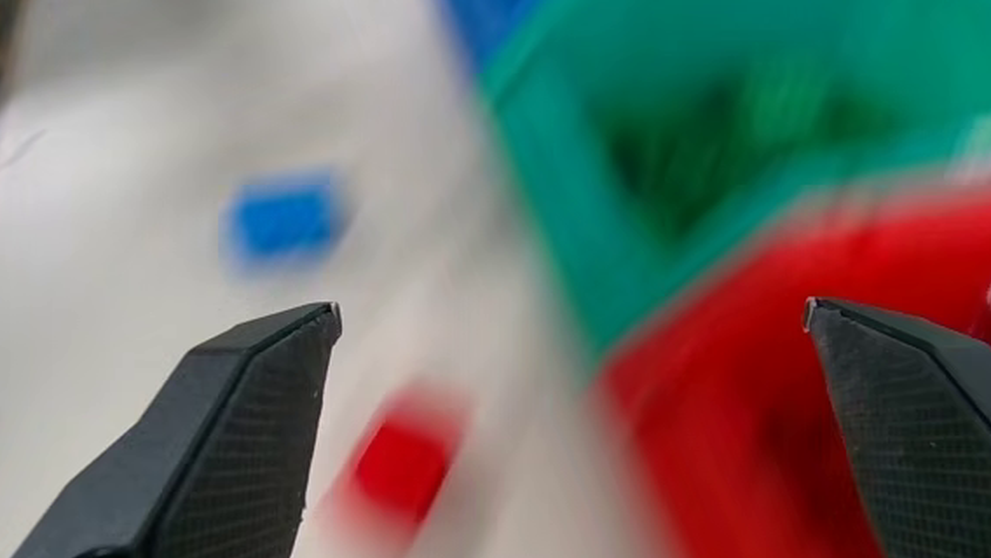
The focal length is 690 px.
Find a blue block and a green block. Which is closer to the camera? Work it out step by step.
Blue block: pixel (280, 217), depth ≈ 23.5 cm
Green block: pixel (740, 98), depth ≈ 27.2 cm
Comparison: 23.5 < 27.2
Closer: blue block
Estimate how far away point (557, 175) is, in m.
0.22
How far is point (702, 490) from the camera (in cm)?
16.5
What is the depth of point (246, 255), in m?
0.23
